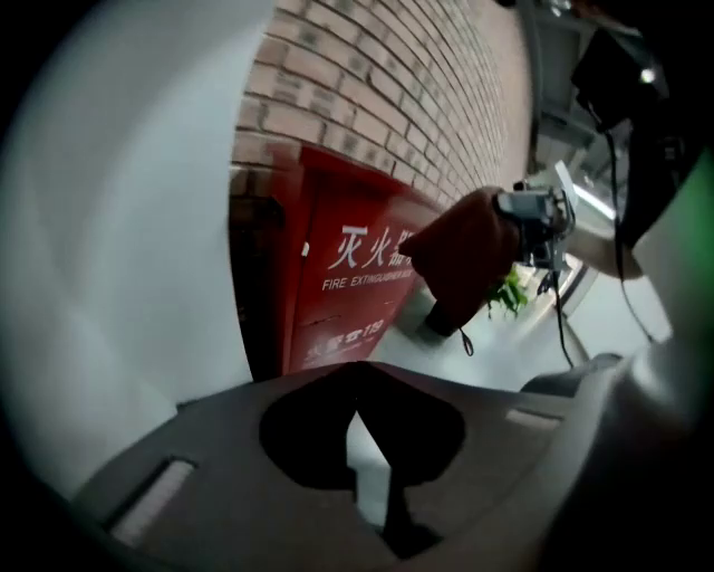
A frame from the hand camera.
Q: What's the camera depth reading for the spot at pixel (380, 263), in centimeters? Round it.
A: 29 cm
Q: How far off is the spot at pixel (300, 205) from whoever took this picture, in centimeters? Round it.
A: 15 cm
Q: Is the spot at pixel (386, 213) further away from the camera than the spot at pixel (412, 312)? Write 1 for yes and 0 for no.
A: 0
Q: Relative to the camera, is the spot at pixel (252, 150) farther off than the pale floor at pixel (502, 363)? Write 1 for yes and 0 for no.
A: 0
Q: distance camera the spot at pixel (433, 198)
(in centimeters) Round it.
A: 68 cm
